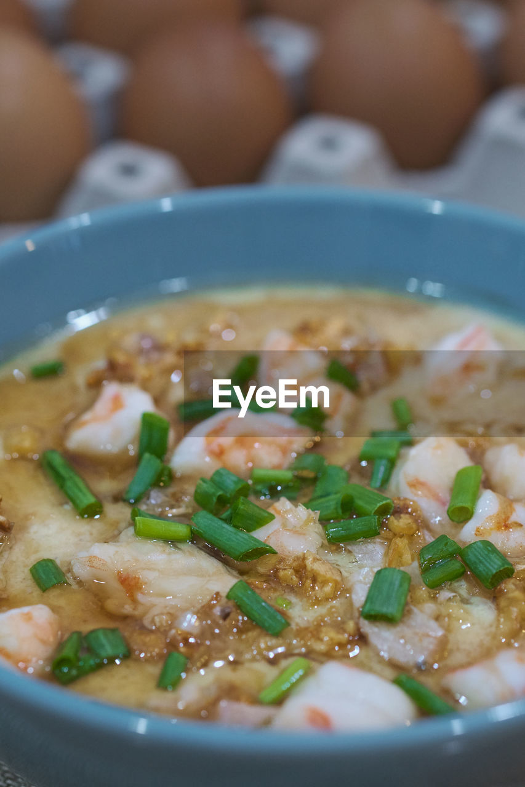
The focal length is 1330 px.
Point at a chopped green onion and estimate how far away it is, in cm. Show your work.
Position in the image: (229, 537)
Opposite edges: (191, 519), (274, 554)
Size in pixels = √((274 − 191)² + (554 − 519)²) = 90 px
Real size ≈ 1.6 cm
Depth = focal length × real size ÷ size in pixels = 1330 × 1.6 ÷ 90 = 23.6 cm
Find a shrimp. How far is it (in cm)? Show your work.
Position in the image: (151, 576)
Opposite edges: (72, 570), (232, 584)
Size in pixels = √((232 − 72)² + (584 − 570)²) = 161 px
Real size ≈ 2.8 cm
Depth = focal length × real size ÷ size in pixels = 1330 × 2.8 ÷ 161 = 23.1 cm
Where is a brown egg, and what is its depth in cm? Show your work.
Position in the image: (207, 102)
Opposite edges: (143, 50), (268, 151)
Size in pixels = √((268 − 143)² + (151 − 50)²) = 161 px
Real size ≈ 4.8 cm
Depth = focal length × real size ÷ size in pixels = 1330 × 4.8 ÷ 161 = 39.7 cm
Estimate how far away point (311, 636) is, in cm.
22.4
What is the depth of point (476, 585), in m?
0.233
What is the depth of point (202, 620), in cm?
22.6
